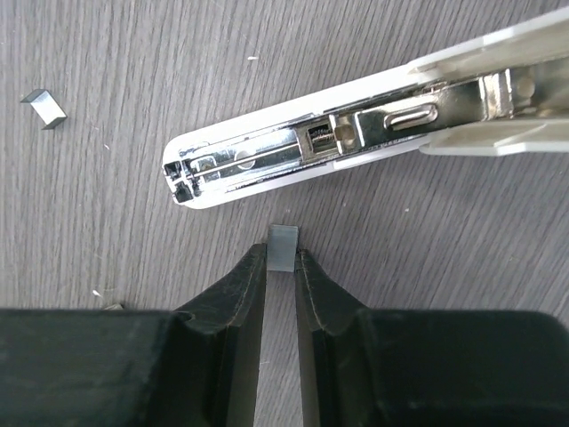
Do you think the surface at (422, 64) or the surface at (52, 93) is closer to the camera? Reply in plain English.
Closer: the surface at (422, 64)
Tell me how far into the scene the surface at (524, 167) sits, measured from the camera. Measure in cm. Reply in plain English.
Somewhere near 13.5 cm.
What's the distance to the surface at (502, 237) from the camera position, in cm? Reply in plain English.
It's roughly 14.4 cm from the lens.
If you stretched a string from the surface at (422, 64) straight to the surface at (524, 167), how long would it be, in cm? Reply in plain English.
I get 7.0 cm.
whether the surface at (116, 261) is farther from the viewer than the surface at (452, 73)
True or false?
True
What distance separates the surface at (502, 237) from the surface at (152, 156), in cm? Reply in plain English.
Somewhere around 14.9 cm.
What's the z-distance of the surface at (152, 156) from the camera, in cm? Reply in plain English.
Depth: 14.3 cm.
